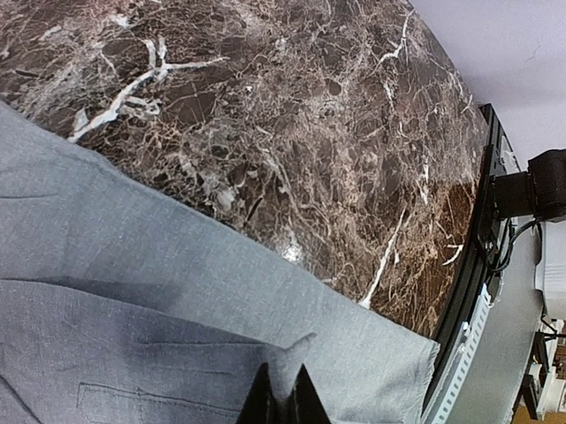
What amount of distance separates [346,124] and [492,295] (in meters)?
0.341

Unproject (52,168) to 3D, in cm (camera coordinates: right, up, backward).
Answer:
(-10.1, 2.0, -11.1)

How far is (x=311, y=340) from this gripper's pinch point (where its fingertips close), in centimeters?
9.5

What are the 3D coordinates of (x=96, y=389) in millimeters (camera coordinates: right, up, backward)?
(-87, -85, -112)

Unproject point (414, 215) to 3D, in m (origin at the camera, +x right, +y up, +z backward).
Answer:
(0.130, -0.002, -0.265)

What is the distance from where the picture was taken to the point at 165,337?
5.15 inches

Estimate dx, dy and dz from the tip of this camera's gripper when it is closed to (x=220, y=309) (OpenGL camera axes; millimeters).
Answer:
(-31, 3, -60)

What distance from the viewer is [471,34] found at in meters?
0.380

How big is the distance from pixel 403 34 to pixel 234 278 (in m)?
0.355

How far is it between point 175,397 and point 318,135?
19.2 centimetres

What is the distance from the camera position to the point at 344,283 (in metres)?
0.212

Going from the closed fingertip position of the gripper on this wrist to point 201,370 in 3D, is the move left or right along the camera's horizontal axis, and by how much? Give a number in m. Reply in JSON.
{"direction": "left", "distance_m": 0.038}

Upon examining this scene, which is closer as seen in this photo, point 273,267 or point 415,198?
point 273,267

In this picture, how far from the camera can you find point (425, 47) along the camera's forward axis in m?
0.340

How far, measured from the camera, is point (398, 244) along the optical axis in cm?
24.8

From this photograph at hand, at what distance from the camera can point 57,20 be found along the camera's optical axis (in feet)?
0.422

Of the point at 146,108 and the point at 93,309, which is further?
the point at 146,108

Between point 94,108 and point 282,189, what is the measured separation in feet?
0.413

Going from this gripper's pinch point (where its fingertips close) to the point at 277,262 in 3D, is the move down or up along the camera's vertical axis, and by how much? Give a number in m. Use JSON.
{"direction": "up", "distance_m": 0.026}

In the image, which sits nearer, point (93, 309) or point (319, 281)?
point (93, 309)

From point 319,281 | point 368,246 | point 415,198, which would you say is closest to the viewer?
point 319,281

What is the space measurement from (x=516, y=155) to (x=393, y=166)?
0.492 metres

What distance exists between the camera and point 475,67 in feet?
1.388

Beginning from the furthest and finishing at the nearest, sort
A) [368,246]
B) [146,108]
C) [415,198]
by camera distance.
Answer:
[415,198] > [368,246] > [146,108]

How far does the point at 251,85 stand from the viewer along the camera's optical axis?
19.3 cm

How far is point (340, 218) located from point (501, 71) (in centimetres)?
47.9

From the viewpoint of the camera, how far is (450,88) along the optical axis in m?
0.356
